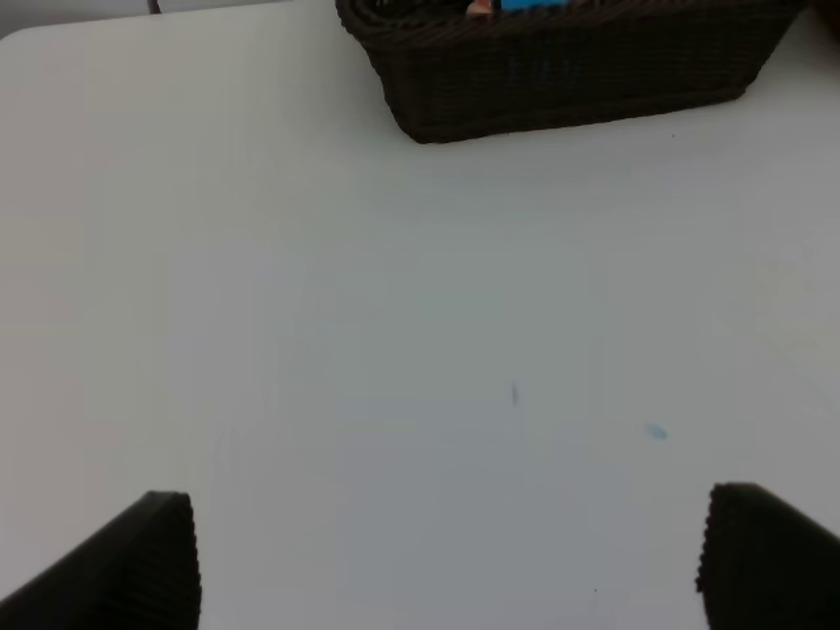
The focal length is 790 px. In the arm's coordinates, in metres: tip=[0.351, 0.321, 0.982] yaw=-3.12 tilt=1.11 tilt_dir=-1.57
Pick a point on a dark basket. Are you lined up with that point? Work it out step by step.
Dark basket: at (582, 62)
Where the gripper would land if it went straight down: below the picture
Offset right in the picture ≈ 0.090 m
Offset up in the picture ≈ 0.343 m
Picture right, in the arm's axes = (cos(yaw), sin(yaw)) = (cos(-3.12), sin(-3.12)) = (-1.000, -0.022)
Picture up, in the arm's axes = (-sin(yaw), cos(yaw)) = (0.022, -1.000)
Move = offset right × picture right + offset up × picture up = 0.090 × (-1.000, -0.022) + 0.343 × (0.022, -1.000) = (-0.082, -0.345) m
Goal = tip + move = (0.351, 0.321) + (-0.082, -0.345) = (0.269, -0.024) m
Distance to move = √((-0.082)² + (-0.345)²) = 0.355 m
Lined up (within 0.02 m)? 0.355 ≥ 0.02, so no
